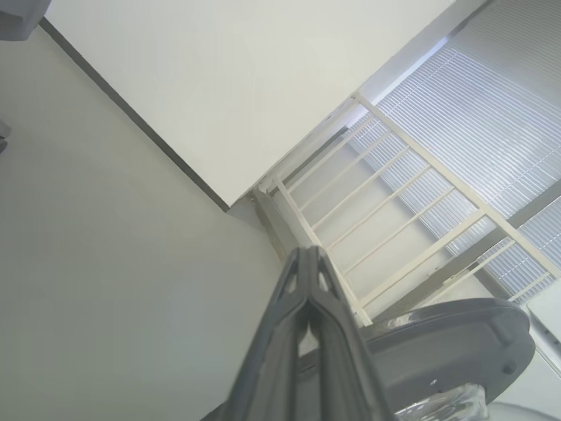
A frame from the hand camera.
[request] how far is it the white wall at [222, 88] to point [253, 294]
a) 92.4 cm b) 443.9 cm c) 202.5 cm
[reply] a
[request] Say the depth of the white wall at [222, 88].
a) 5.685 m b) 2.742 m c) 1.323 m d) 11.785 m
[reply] c
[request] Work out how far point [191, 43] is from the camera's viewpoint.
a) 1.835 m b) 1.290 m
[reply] b
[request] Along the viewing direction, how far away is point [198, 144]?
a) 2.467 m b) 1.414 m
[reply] b
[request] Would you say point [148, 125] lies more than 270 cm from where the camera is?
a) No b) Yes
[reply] a
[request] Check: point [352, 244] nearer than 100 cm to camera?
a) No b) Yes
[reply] a
